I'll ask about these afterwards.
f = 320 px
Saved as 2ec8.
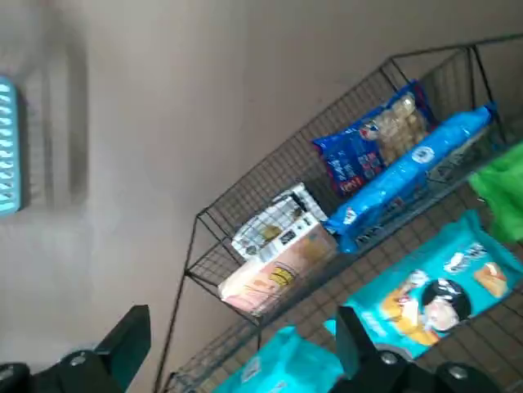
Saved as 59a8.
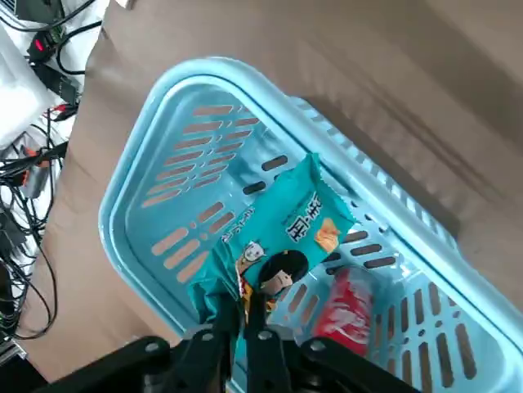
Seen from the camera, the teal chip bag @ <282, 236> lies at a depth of 15.0 cm.
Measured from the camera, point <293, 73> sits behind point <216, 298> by 20.5 cm.
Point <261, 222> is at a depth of 15.3 cm.
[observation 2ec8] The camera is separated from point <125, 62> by 56.1 cm.
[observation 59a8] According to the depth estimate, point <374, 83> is 32.0 cm from the camera.
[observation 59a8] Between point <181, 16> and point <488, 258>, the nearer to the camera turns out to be point <488, 258>.
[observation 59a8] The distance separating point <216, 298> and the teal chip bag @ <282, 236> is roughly 4.2 cm.
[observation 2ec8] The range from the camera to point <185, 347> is 63.8 cm.
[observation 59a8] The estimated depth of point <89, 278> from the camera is 67.5 cm.
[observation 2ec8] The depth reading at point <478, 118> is 34.1 cm.
